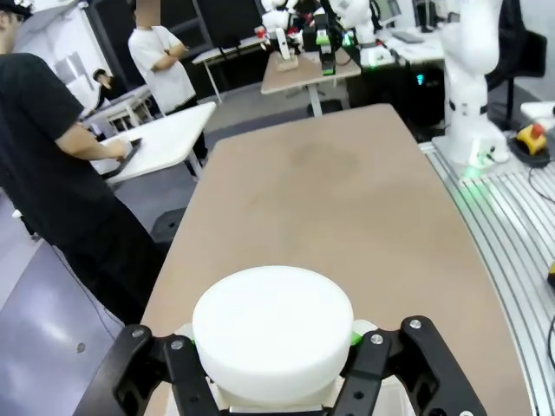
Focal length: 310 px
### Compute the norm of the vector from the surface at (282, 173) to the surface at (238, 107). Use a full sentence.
A straight line from the surface at (282, 173) to the surface at (238, 107) would be 343 cm long.

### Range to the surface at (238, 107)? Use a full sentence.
Looking through the camera, the surface at (238, 107) is about 391 cm away.

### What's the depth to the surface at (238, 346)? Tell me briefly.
The surface at (238, 346) sits 8 cm from the camera.

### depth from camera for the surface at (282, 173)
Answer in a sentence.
The camera's distance to the surface at (282, 173) comes out to 77 cm.

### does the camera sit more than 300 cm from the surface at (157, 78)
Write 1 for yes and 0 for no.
0

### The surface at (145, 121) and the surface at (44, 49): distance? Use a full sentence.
Taking depth into account, the surface at (145, 121) and the surface at (44, 49) are 238 cm apart.

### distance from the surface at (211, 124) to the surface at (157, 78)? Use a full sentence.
The distance from the surface at (211, 124) to the surface at (157, 78) is 160 cm.

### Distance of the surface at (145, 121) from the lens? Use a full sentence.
Relative to the camera, the surface at (145, 121) sits at a depth of 348 cm.

